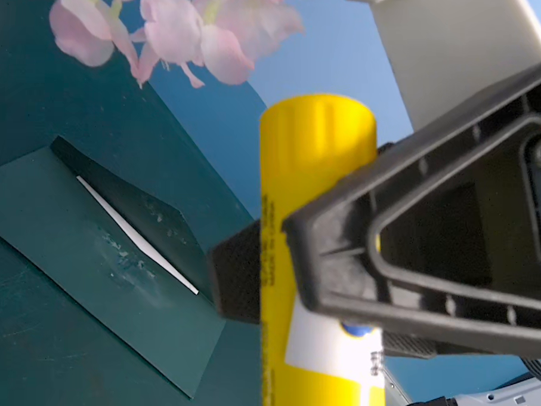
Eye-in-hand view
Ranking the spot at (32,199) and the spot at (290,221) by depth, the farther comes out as the spot at (32,199).
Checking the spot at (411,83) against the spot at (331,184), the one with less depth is the spot at (331,184).
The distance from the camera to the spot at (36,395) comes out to 25.1 centimetres.
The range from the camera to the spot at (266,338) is 7.6 centimetres.
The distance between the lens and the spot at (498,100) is 8.6 centimetres.
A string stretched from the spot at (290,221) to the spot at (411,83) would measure 8.2 centimetres.
